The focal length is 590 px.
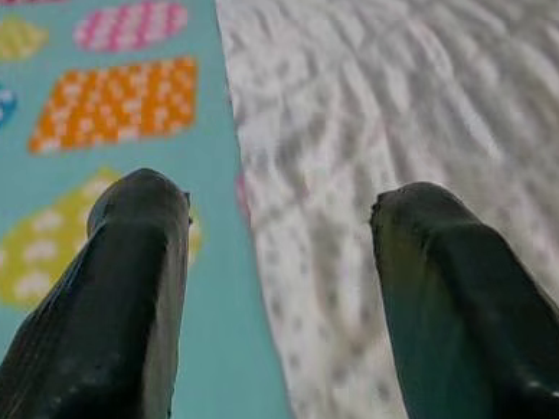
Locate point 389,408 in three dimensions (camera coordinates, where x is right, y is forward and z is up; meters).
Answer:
(0.048, 0.268, -0.087)

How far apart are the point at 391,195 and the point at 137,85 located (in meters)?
0.445

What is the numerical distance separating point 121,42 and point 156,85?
114 mm

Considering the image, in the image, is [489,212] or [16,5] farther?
[16,5]

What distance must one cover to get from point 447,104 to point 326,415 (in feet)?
0.913

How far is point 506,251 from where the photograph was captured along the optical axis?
0.250 ft

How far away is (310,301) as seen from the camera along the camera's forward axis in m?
0.315

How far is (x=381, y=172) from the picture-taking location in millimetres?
397

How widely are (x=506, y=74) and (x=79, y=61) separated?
1.277 ft

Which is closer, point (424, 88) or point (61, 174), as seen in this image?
point (61, 174)

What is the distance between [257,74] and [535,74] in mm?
227

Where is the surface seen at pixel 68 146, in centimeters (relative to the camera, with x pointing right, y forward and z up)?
(-16.3, 44.4, 4.9)

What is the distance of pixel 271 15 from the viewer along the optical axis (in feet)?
2.023

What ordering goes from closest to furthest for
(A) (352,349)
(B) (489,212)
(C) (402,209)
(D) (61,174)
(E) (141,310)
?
(E) (141,310), (C) (402,209), (A) (352,349), (B) (489,212), (D) (61,174)

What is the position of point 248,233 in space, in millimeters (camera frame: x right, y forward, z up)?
(-19, 355, -15)

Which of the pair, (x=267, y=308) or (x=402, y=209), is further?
(x=267, y=308)

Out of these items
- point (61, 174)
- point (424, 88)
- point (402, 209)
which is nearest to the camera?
point (402, 209)

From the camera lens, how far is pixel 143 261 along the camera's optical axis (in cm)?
6.9

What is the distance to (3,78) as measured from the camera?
1.776ft

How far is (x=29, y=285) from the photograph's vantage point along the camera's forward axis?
32.9 centimetres

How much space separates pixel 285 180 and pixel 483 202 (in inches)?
4.85

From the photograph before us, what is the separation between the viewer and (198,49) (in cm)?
56.2

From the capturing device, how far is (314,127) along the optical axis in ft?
1.459
